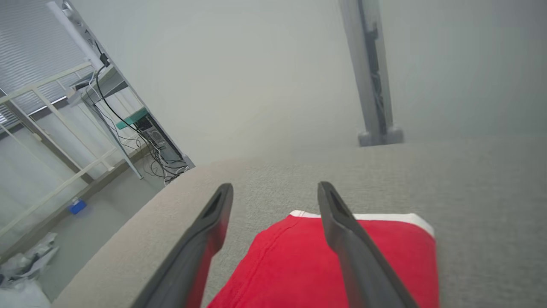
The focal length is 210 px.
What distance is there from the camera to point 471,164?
0.23m

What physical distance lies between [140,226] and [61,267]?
114.1 cm

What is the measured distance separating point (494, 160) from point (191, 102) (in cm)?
88.9

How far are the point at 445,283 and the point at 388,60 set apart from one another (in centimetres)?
49.3

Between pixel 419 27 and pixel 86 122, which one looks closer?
pixel 419 27

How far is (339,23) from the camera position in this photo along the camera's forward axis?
18.45 inches

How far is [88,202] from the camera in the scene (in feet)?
5.67

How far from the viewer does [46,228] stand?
1.51m

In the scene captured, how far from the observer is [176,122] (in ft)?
3.24

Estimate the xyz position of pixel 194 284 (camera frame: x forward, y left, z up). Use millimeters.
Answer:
(64, 24, -35)

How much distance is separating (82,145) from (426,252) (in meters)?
2.50

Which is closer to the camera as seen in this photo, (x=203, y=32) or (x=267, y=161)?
(x=267, y=161)

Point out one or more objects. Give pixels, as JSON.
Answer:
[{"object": "garment", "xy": [290, 260]}]

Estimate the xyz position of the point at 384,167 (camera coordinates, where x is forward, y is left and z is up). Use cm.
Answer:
(28.8, -15.3, 0.4)

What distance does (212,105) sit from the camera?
2.654ft

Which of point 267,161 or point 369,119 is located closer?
point 267,161

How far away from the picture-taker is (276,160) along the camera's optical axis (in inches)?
17.18

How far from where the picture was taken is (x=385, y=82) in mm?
517
